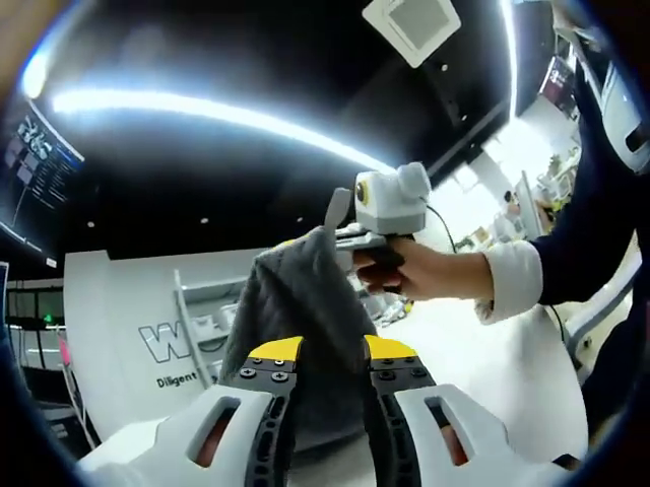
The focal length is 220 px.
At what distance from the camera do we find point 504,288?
0.570 feet

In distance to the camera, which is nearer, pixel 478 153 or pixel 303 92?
pixel 303 92

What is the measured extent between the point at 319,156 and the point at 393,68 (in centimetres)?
162.3

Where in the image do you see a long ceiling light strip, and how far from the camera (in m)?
[203,113], 1.208 m

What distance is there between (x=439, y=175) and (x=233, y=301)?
5.408 m

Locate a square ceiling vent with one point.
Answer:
(411, 25)

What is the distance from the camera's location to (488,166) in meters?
4.169

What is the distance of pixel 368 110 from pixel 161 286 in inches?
142.97

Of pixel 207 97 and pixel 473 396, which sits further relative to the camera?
pixel 207 97

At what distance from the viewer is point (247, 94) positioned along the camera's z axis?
167.0 cm

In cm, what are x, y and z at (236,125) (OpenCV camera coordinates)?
(-94.0, -118.6, 180.4)

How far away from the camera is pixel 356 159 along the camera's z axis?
2.753 m

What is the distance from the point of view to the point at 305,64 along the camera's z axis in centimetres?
162.4

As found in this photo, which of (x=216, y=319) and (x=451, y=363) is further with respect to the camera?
(x=216, y=319)

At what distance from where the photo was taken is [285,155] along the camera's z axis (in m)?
2.485

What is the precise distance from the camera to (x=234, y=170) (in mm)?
2252

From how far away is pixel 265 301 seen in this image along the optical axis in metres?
0.199

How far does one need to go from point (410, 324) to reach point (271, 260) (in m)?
0.802

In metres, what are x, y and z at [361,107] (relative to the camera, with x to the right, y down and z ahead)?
(0.422, -1.778, 2.410)
